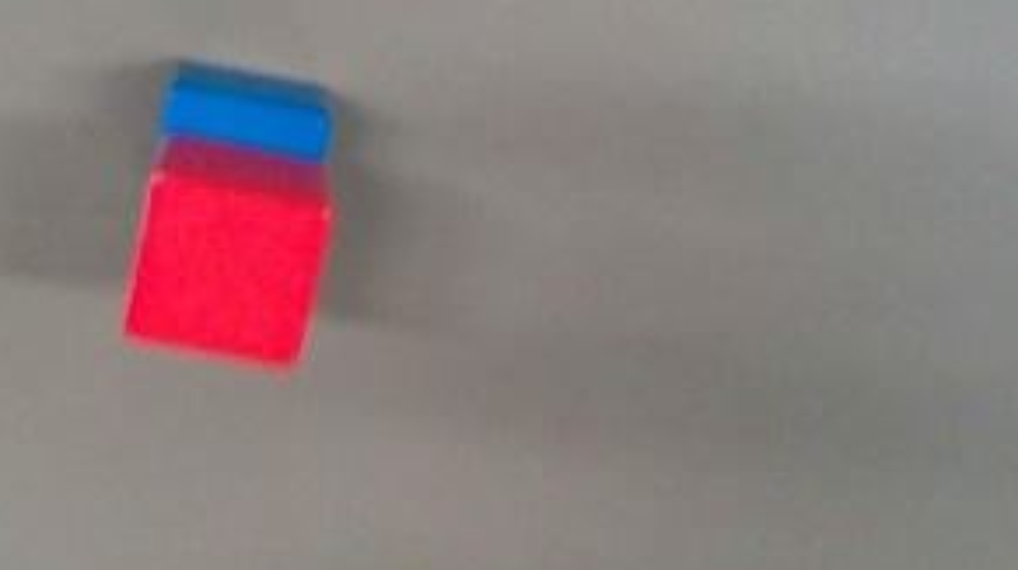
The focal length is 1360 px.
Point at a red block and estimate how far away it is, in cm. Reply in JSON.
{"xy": [229, 253], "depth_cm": 37.2}
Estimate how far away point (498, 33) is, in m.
0.453
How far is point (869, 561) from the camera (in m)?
0.525
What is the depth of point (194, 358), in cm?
48.0
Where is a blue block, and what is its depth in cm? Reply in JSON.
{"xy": [260, 113], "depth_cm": 41.0}
